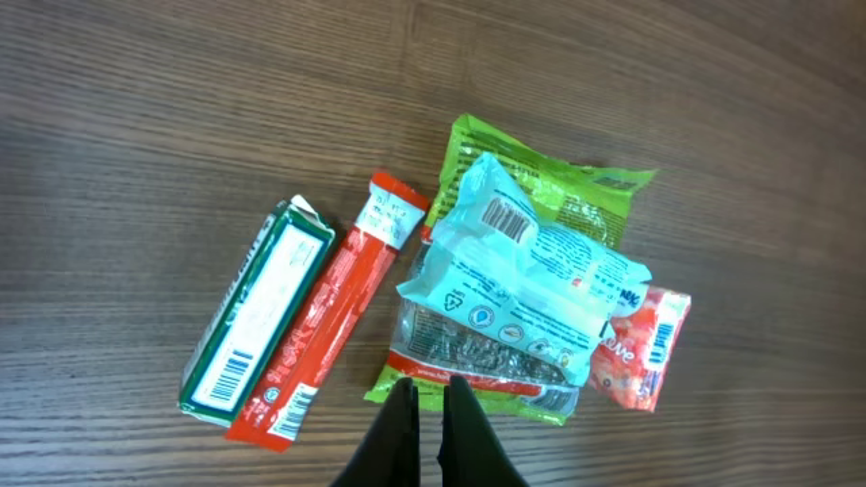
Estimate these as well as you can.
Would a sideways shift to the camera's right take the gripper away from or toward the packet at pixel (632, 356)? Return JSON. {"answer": "toward"}
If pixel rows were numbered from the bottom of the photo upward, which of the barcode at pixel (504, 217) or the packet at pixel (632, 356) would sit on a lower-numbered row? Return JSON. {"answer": "the packet"}
